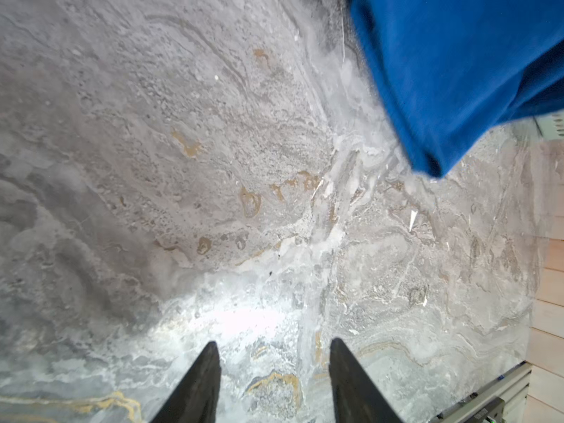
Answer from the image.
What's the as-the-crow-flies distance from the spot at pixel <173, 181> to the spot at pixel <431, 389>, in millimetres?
362 millimeters
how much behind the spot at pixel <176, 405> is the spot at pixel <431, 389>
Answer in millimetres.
225 millimeters
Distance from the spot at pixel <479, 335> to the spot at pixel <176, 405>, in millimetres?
454 millimeters
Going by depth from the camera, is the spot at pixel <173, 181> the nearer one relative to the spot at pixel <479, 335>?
Yes
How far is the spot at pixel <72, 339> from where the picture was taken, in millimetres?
95 millimeters
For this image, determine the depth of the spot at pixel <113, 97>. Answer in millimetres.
96 millimeters
